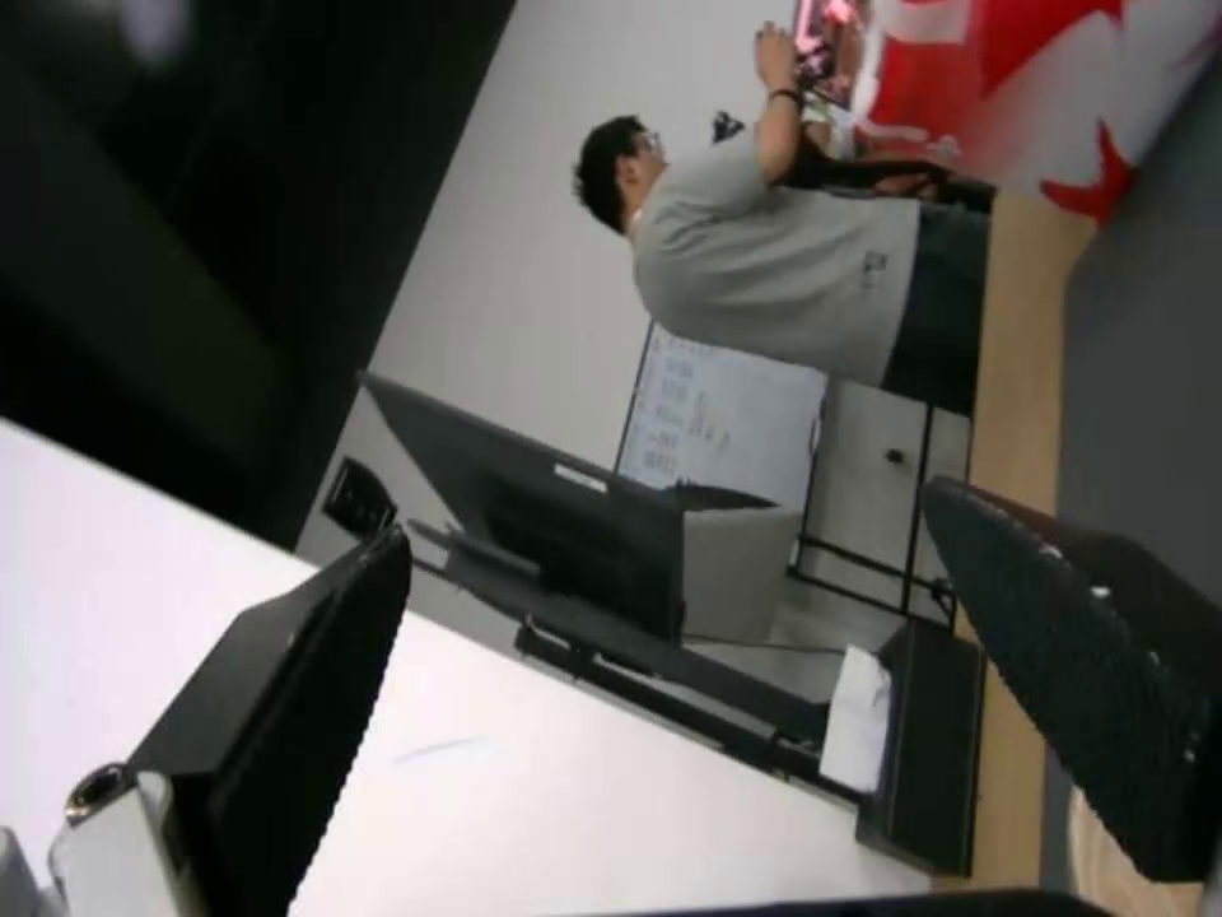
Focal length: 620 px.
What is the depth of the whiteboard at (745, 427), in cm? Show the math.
Physical size ≈ 95.6 cm
Endpoints: (633, 401), (817, 444)
Size in pixels = √((817 - 633)² + (444 - 401)²) = 189 px
Distance = focal length · physical size / size in pixels = 620 · 95.6 / 189 = 313.6 cm
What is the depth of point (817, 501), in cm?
338.2
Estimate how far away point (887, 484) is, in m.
3.35
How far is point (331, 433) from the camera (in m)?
3.46
